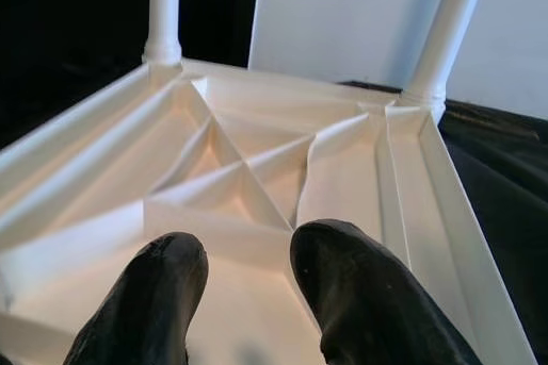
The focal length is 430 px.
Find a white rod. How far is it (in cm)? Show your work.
Pixel: (162, 49)
Opposite edges: (149, 9), (178, 9)
Size in pixels = 178 - 149 = 29 px
Actual size ≈ 3.4 cm
Depth = focal length · actual size / size in pixels = 430 · 3.4 / 29 = 50.4 cm
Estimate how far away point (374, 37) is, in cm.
60.2
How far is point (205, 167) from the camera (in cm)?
33.8
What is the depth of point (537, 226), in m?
0.35
